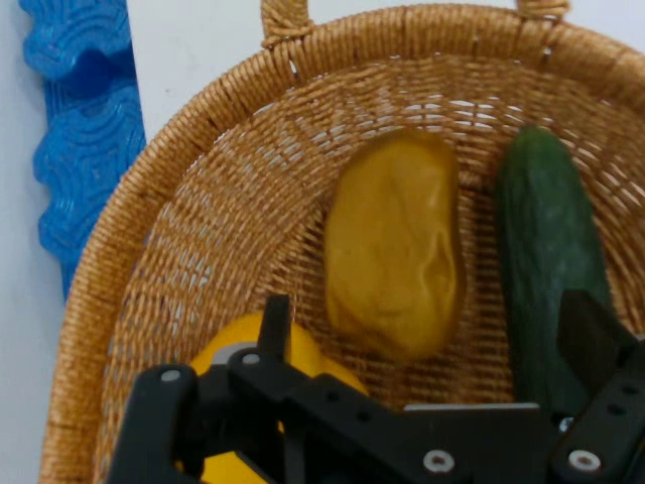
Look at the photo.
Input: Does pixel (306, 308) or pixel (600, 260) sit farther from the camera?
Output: pixel (306, 308)
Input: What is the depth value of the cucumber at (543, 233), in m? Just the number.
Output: 0.224
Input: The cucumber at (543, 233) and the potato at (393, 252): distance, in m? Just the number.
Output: 0.055
